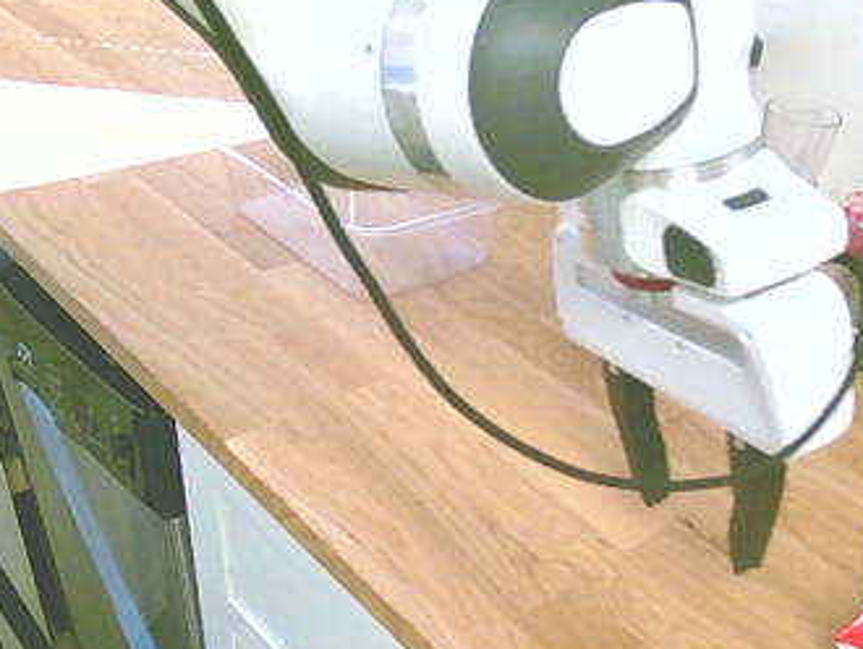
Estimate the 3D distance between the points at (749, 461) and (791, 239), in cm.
11.6
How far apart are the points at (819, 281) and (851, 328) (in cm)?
2.4
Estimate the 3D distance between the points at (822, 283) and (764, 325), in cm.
3.6
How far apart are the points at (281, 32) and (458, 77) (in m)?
0.095
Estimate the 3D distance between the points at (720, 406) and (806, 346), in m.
0.062
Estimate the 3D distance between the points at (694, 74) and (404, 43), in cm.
10.7
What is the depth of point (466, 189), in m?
0.384
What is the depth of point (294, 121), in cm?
41.4
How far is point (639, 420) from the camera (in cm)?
57.4
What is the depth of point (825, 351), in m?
0.425
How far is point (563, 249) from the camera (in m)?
0.552
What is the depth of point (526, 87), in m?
0.335
